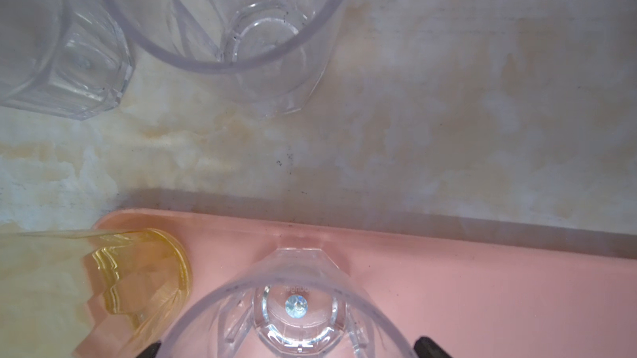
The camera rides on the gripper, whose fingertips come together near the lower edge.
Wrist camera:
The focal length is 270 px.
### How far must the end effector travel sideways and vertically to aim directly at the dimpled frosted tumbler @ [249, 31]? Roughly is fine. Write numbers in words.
Left by two centimetres, up by ten centimetres.

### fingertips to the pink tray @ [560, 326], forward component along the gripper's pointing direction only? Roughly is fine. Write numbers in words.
Four centimetres.

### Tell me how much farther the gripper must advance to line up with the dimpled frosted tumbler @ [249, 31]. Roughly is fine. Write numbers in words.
Thirteen centimetres.

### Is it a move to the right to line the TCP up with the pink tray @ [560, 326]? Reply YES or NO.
YES.

